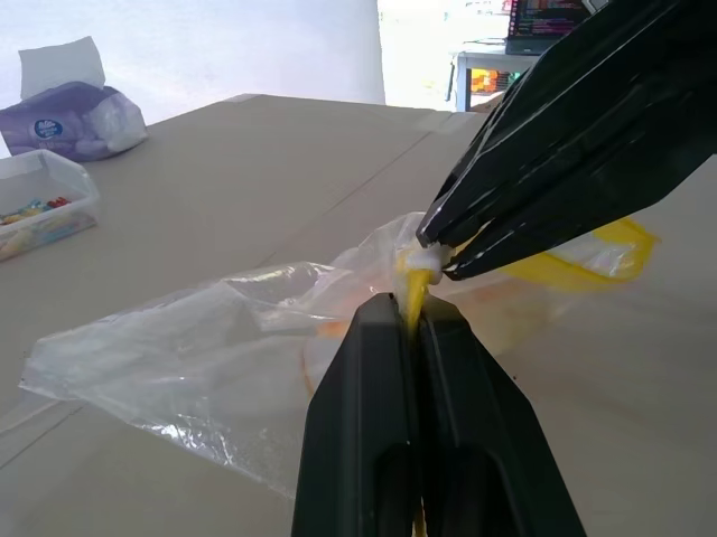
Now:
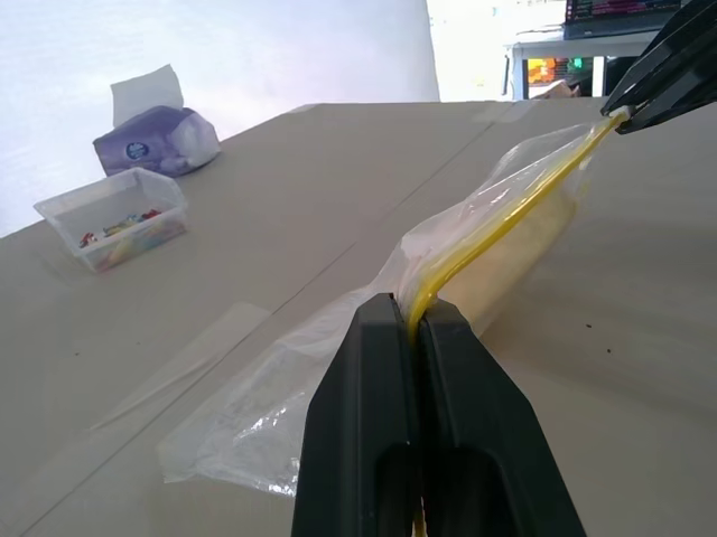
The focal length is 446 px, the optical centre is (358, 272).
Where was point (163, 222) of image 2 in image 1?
[70, 213]
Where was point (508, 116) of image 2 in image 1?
[444, 127]
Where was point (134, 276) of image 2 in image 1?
[30, 273]
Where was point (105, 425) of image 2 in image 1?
out of view
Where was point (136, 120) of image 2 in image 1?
[47, 94]
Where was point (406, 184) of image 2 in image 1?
[338, 189]
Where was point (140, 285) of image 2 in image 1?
[35, 284]
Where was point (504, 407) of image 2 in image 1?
on the gripper
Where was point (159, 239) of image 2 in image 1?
[65, 232]
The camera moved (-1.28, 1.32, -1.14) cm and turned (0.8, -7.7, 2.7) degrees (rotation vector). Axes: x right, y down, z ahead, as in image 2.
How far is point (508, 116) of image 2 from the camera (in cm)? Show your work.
In image 1: (444, 127)
Lens distortion: small
Corrected for the turn = (444, 127) rotated by (-0.8, 7.7, -2.7) degrees = (501, 123)
Shift in x = 501 - 508 = -7 px, too small to triangulate
Depth: about 57.2 cm
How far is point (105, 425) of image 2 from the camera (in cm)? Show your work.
In image 1: out of view, so can't triangulate
Depth: about 24.7 cm
